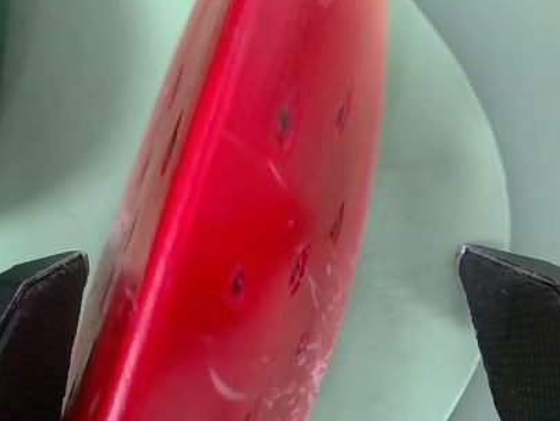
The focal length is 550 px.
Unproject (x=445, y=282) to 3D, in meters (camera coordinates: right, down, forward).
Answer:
(0.031, 0.014, 0.108)

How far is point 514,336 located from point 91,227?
0.259 ft

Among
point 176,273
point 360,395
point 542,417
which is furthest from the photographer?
point 360,395

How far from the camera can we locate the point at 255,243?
6.7 centimetres

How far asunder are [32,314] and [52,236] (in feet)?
0.14

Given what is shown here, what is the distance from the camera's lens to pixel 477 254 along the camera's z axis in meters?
0.10

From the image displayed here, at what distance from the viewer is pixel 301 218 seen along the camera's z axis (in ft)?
0.24

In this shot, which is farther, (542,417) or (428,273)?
(428,273)

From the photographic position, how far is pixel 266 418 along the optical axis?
0.270 feet

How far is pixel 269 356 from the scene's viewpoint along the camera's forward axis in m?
0.08

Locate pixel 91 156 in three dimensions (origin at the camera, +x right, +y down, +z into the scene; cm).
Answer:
(-3.9, -1.1, 11.0)

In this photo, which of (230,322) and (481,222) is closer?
(230,322)

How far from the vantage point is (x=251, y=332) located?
73mm

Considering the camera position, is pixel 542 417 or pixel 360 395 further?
pixel 360 395

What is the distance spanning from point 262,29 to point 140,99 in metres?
0.06

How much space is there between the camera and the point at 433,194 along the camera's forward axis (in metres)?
0.11

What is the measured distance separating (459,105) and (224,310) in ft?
0.23

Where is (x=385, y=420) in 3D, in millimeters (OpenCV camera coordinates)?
(20, 40, 105)

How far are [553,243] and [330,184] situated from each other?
56 millimetres

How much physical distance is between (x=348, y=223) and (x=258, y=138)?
0.096 feet

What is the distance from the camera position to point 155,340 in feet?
0.20

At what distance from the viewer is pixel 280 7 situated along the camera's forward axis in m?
0.06

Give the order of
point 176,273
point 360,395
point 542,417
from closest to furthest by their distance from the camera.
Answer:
1. point 176,273
2. point 542,417
3. point 360,395
